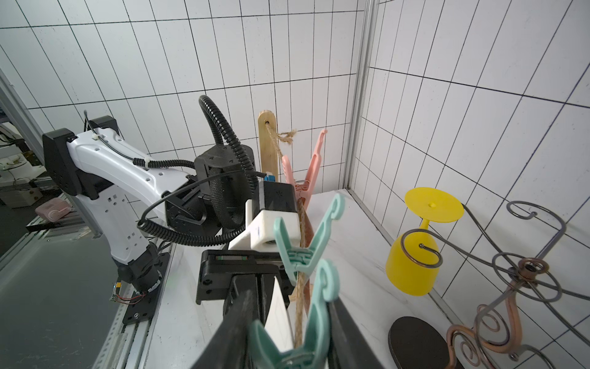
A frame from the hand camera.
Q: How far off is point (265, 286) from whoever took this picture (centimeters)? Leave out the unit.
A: 19.2
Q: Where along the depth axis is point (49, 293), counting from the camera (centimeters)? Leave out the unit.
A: 59.4
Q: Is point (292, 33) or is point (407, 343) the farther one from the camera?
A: point (292, 33)
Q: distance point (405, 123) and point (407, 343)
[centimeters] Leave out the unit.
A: 51.3
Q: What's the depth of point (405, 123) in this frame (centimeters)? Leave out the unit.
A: 59.1
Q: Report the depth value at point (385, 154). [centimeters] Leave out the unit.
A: 69.9
